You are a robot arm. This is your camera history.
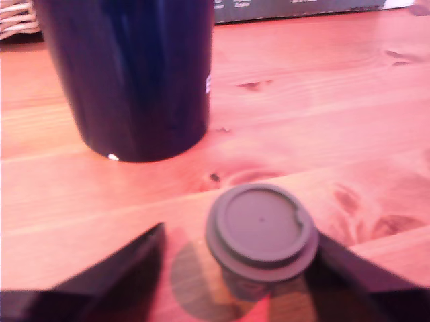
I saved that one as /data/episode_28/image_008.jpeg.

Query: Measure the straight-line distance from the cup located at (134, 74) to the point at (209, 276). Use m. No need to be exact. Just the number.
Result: 0.09
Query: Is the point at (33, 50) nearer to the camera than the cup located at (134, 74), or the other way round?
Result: cup located at (134, 74)
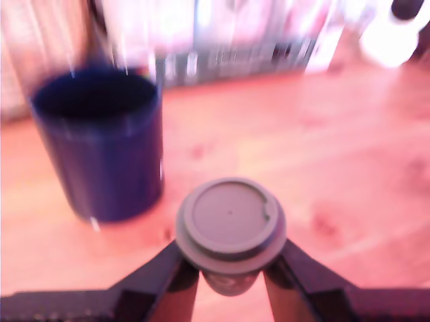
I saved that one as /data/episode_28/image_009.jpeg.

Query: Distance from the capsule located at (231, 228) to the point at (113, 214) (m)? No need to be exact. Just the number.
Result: 0.16
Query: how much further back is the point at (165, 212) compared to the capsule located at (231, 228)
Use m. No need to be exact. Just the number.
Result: 0.16
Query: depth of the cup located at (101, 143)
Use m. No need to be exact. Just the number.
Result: 0.18
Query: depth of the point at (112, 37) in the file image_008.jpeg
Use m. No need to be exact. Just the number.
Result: 0.12
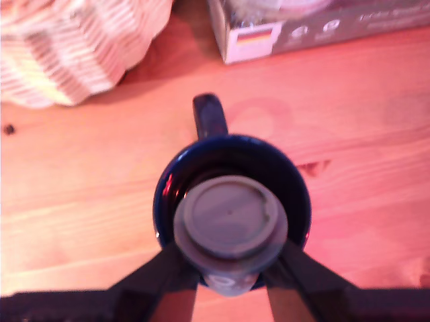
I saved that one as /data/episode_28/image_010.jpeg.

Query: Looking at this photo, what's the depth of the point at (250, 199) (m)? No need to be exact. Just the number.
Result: 0.10
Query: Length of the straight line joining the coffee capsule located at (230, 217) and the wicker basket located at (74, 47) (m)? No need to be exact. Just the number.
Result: 0.14
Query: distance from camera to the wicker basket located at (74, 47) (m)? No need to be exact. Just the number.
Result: 0.17
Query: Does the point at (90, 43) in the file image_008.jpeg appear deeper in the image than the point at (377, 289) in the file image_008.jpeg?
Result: yes
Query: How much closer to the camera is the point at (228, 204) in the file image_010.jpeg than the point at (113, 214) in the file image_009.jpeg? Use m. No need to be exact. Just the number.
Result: 0.14
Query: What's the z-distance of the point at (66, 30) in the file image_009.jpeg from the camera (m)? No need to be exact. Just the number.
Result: 0.31
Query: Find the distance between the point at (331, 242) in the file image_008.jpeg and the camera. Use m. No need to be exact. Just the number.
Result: 0.11
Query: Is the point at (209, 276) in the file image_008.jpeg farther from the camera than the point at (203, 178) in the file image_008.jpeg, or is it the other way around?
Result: point at (203, 178) in the file image_008.jpeg
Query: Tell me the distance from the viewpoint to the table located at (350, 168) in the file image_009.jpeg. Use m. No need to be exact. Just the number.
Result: 0.31
